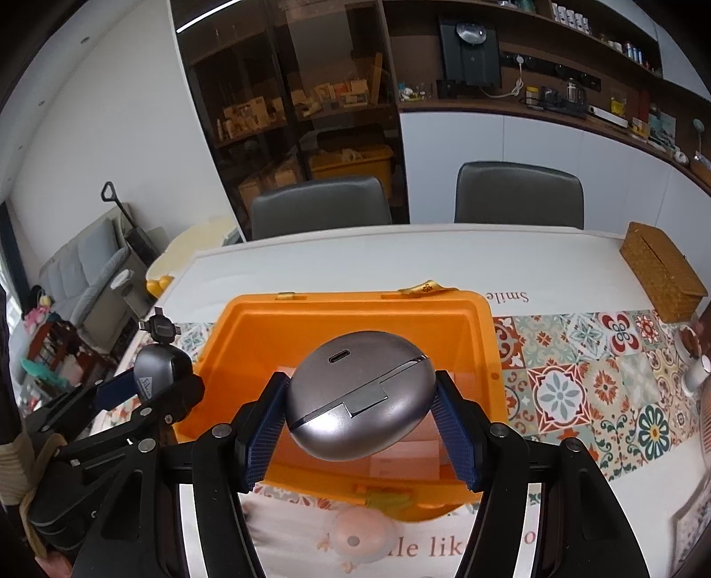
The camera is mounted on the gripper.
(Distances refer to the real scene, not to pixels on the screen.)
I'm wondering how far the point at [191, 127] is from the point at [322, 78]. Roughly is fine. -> Just about 32 inches.
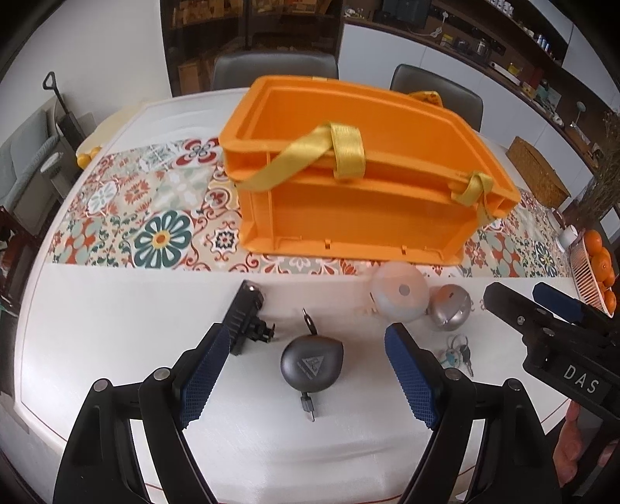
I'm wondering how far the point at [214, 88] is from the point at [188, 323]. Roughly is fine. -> Just about 27 inches.
